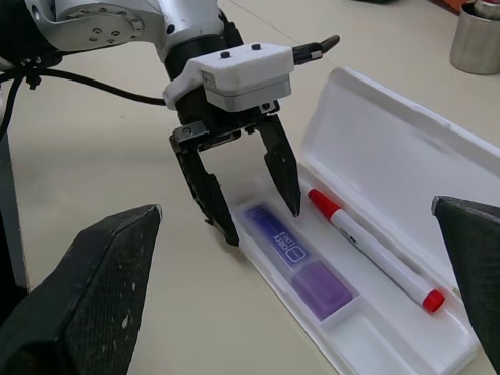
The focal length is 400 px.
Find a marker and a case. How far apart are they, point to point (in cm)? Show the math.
Marker: at (429, 298), depth ≈ 25.7 cm
Case: at (379, 153), depth ≈ 29.6 cm
Offset in the image plane ≈ 9.8 cm
Depth offset = 29.6 - 25.7 = 3.9 cm
Straight-line distance = √(offset in the image plane² + depth offset²) = √(9.8² + 3.9²) = 10.5 cm
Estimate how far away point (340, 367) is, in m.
0.237
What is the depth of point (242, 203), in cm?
34.2
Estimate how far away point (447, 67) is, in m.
0.518
